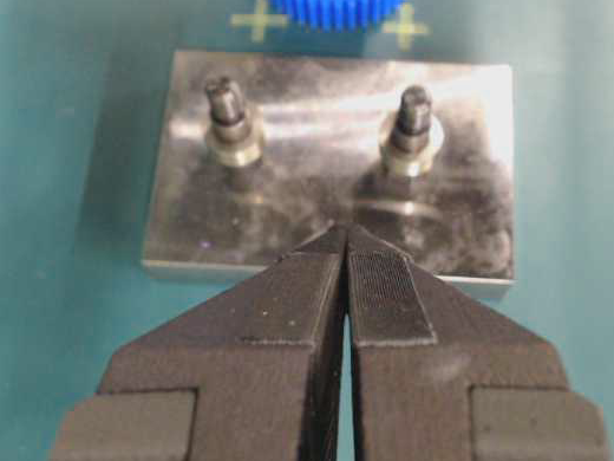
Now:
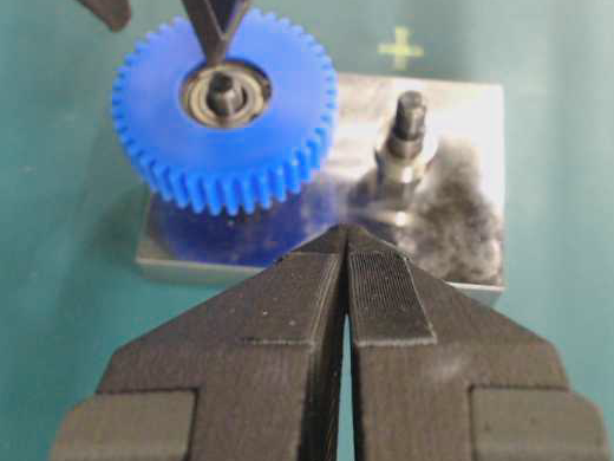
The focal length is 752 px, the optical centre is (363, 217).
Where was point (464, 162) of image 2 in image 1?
[472, 150]
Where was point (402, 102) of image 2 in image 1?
[405, 99]
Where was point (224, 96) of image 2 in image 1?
[224, 98]
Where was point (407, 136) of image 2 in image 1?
[412, 131]
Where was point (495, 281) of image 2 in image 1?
[504, 274]
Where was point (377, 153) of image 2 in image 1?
[381, 146]
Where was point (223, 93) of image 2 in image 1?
[222, 95]
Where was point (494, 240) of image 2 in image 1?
[503, 231]
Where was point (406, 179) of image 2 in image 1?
[412, 172]
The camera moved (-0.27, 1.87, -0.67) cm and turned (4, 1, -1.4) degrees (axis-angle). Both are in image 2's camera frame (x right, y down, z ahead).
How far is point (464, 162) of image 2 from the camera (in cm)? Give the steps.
Same point in image 1: (472, 150)
Lens distortion: small
With the camera's turn undone = (472, 150) rotated by (-4, -1, 1.4) degrees = (459, 205)
Parallax in y = 205 − 162 = 43 px
Pixels from centre = 205 − 217 = -12 px
Depth = (focal length × move down − pixels from centre × move ahead) / parallax = (752 × 1.87 − (-12) × (-0.67)) / 43 = (1406.24 − 8.04) / 43 = 1398.2 / 43 = 32.5 cm
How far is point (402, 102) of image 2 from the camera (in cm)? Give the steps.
Same point in image 1: (405, 99)
Lens distortion: small
With the camera's turn undone = (405, 99) rotated by (-4, -1, 1.4) degrees = (394, 153)
Parallax in y = 153 − 102 = 51 px
Pixels from centre = 153 − 217 = -64 px
Depth = (focal length × move down − pixels from centre × move ahead) / parallax = (752 × 1.87 − (-64) × (-0.67)) / 51 = (1406.24 − 42.88) / 51 = 1363.36 / 51 = 26.7 cm
